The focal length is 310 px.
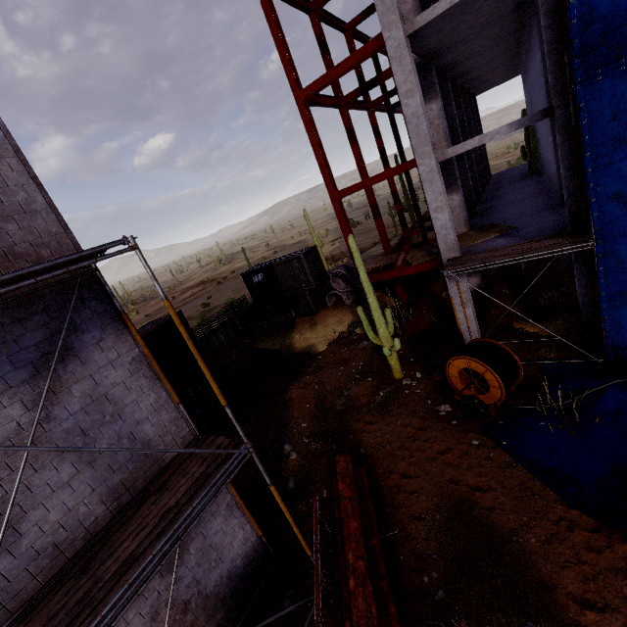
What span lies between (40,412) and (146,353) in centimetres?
173

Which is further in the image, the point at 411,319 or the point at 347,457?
the point at 411,319

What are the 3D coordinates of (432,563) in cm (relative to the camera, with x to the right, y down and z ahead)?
(257, 541, 678)

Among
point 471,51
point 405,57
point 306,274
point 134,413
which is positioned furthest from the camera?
point 306,274

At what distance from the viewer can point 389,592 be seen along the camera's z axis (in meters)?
6.16

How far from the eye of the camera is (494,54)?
17.4 meters

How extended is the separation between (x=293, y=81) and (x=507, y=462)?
48.7ft

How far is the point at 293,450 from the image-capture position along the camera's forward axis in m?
11.7

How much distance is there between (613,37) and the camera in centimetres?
691

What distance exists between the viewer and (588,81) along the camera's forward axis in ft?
24.2

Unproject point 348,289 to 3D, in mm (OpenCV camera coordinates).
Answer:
(2517, -1737, 22688)

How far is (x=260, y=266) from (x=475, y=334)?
16416 millimetres

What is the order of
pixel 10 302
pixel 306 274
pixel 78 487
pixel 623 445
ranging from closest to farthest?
pixel 10 302 < pixel 78 487 < pixel 623 445 < pixel 306 274

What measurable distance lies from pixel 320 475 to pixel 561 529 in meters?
6.17

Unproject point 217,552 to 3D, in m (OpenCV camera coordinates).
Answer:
(-2.09, 5.21, 6.85)

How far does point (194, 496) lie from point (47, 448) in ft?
7.76

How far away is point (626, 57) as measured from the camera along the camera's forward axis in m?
6.95

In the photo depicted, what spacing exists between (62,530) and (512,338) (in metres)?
14.6

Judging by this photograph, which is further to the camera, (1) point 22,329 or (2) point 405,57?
(2) point 405,57

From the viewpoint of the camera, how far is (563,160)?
31.1 ft

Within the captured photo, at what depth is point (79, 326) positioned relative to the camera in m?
5.39

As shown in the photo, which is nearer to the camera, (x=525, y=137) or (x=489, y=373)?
(x=489, y=373)

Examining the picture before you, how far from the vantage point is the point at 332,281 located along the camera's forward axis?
23.5 m
